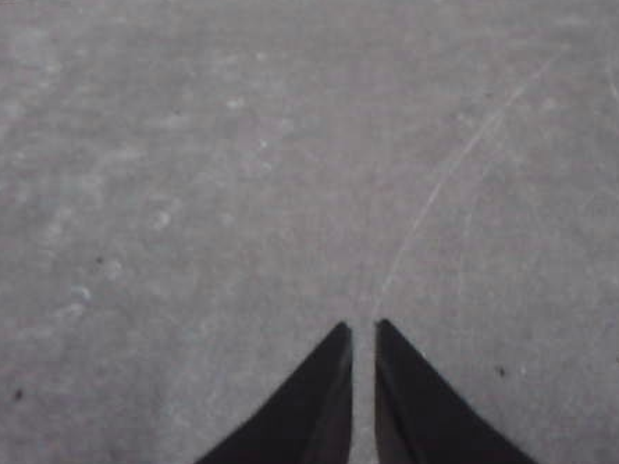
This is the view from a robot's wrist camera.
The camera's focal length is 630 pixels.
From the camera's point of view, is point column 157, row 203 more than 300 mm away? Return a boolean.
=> True
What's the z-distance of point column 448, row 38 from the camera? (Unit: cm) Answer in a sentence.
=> Point column 448, row 38 lies at roughly 54.1 cm from the camera.
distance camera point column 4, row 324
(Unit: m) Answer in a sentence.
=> Relative to the camera, point column 4, row 324 sits at a depth of 0.302 m.
